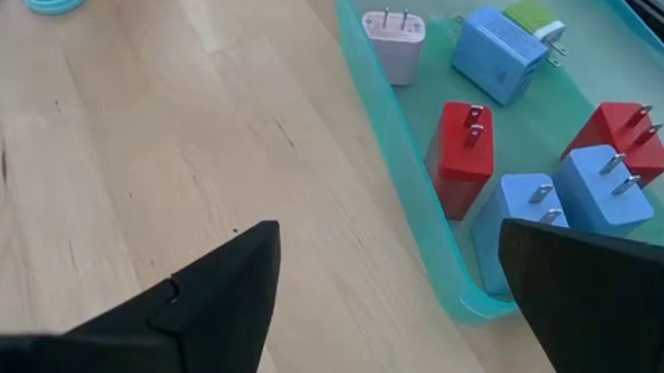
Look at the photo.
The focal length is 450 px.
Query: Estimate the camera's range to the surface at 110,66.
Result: Around 33.5 centimeters
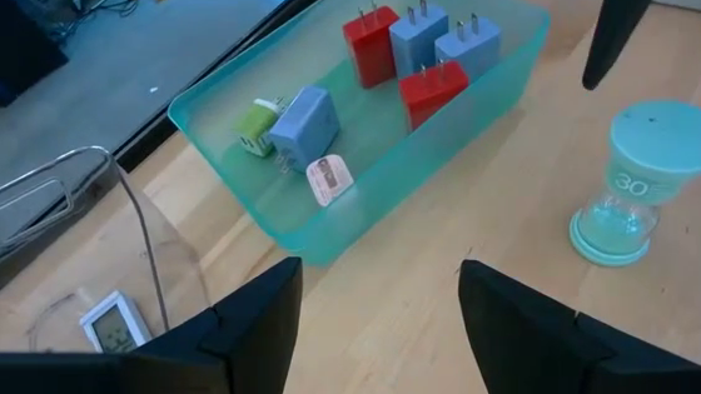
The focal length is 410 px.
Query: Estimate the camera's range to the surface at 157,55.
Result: Around 220.0 centimeters
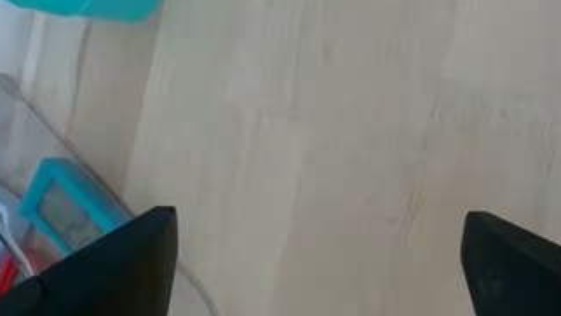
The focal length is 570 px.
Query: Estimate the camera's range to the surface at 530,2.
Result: Around 20.1 centimeters
